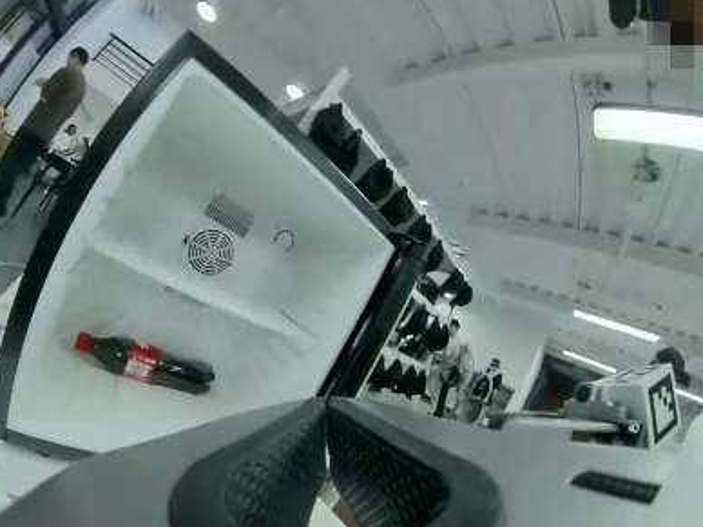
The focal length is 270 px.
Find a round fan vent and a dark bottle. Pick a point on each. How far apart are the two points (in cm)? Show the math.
Round fan vent: pixel (207, 252), depth ~ 44.2 cm
Dark bottle: pixel (142, 364), depth ~ 36.9 cm
Difference in the image plane ~ 19.8 cm
Depth difference = 44.2 - 36.9 = 7.3 cm
Total distance = sqrt(difference in the image plane**2 + depth difference**2) = sqrt(19.8**2 + 7.3**2) = 21.1 cm
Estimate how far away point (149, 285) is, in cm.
40.5
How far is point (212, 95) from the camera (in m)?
0.231
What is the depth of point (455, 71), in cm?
144.9
